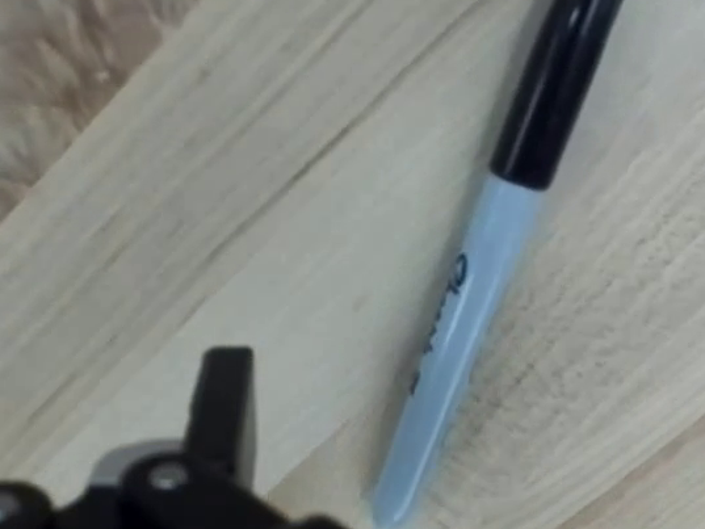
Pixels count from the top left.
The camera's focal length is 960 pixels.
How far away from the viewer does the spot at pixel (13, 488) sit in centimeters? Round it.
Around 11 centimetres.
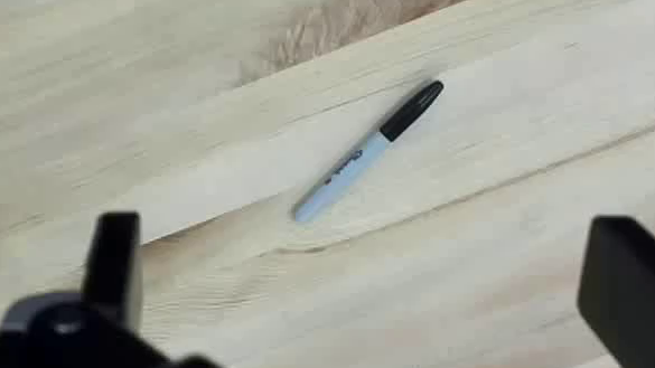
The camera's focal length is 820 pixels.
How far away from the viewer does the spot at pixel (108, 44) sit in centimeters? Round it.
Around 50 centimetres.
